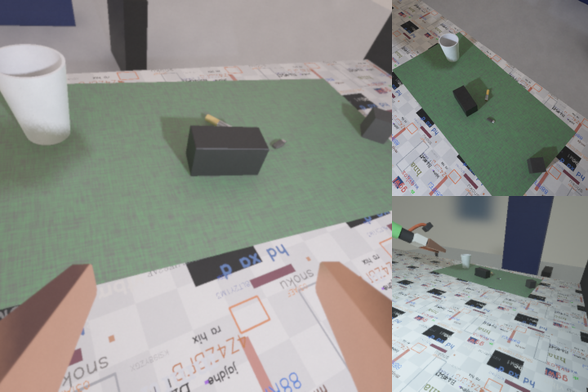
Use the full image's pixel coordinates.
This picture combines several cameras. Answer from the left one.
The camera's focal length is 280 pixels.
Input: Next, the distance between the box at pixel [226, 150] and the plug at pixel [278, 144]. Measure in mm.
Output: 127 mm
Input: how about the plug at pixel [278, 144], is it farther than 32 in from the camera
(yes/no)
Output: no
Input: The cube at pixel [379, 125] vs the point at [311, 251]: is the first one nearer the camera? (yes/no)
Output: no
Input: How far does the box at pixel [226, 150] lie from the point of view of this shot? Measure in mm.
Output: 329 mm
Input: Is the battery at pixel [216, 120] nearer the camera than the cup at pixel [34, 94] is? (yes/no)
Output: no
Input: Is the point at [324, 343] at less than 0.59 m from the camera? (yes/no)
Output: yes
